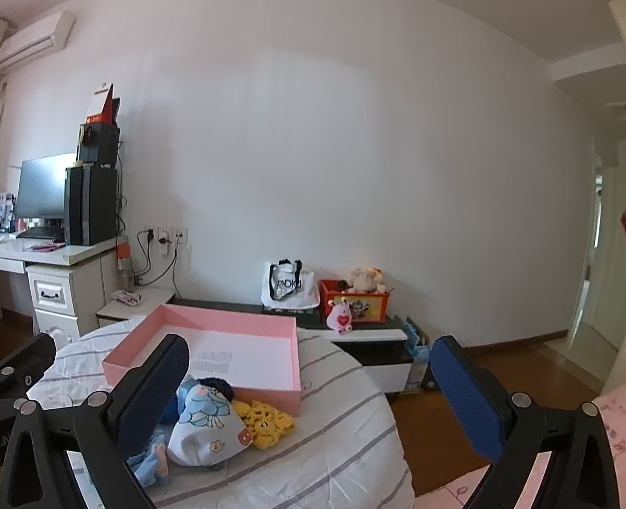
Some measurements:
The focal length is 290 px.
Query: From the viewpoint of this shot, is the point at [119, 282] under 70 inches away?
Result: Yes.
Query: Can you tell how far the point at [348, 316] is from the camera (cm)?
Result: 141.1 centimetres, roughly.
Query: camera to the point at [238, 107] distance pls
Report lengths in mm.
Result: Looks like 1411 millimetres.
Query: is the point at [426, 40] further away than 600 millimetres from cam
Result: Yes.
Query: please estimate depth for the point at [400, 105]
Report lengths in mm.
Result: Close to 1510 millimetres.
